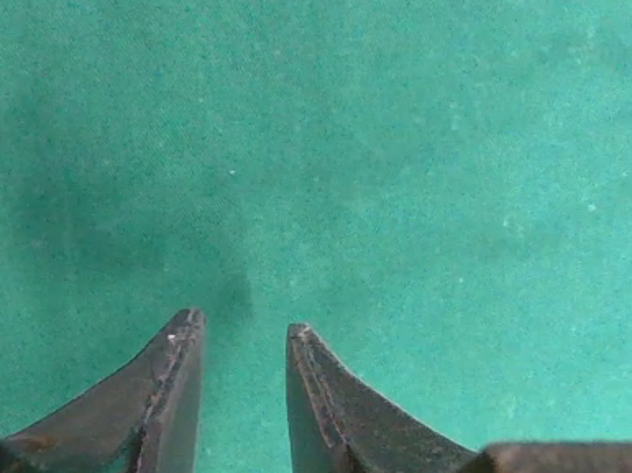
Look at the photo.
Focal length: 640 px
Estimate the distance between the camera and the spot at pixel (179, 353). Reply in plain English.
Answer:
Somewhere near 113 mm.
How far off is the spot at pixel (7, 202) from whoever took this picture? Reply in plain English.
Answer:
About 138 mm from the camera.
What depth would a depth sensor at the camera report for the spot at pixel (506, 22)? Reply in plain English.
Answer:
Around 180 mm.
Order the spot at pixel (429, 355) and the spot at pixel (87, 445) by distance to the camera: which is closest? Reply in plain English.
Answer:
The spot at pixel (87, 445) sits closer.
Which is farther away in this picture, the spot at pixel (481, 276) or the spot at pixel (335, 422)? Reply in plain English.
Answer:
I'd go with the spot at pixel (481, 276).
